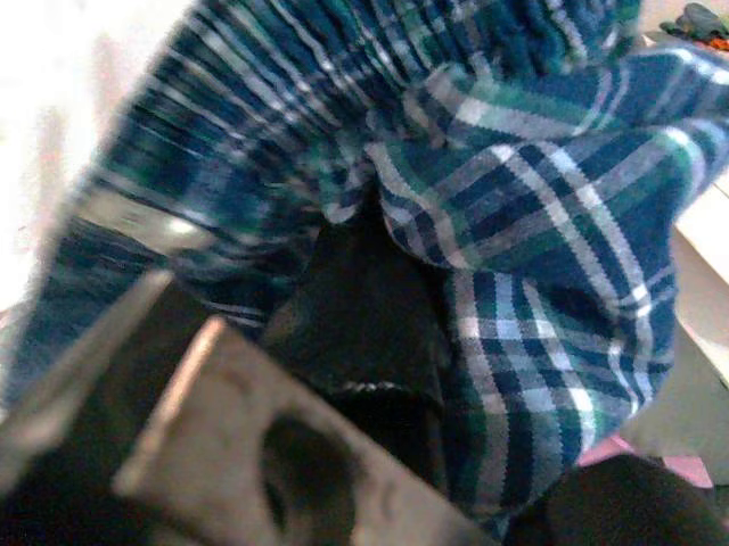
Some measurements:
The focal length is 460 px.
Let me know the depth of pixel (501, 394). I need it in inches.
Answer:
2.7
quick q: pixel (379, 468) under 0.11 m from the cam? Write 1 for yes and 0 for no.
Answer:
1
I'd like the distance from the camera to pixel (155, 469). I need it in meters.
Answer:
0.048
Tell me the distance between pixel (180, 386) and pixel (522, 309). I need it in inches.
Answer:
2.0
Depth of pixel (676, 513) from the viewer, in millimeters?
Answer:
53
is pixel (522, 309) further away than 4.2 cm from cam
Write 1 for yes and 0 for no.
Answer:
1
